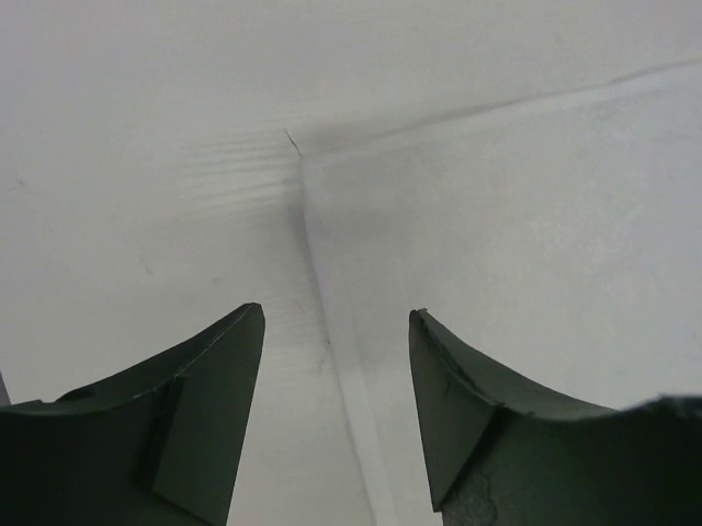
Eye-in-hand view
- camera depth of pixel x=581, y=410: 0.068 m.
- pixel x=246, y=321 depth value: 0.129 m.
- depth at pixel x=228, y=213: 0.241 m.
